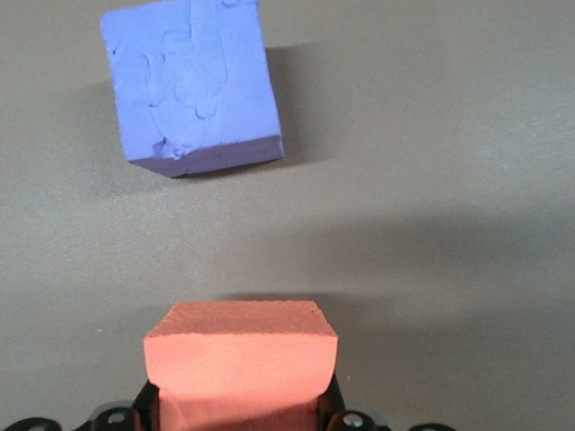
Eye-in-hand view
How far away from the viewer does the orange block located at (239, 348) sit? Answer in a sentence.
The depth at the orange block located at (239, 348) is 12.3 cm.
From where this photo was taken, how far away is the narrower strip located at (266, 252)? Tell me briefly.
I can't see the narrower strip here.
Give the depth of the purple-blue cube relative to the camera. Answer in a sentence.
The distance between the lens and the purple-blue cube is 16.3 cm.
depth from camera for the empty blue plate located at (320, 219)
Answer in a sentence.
I'd need a view that shows the empty blue plate, and this one doesn't.
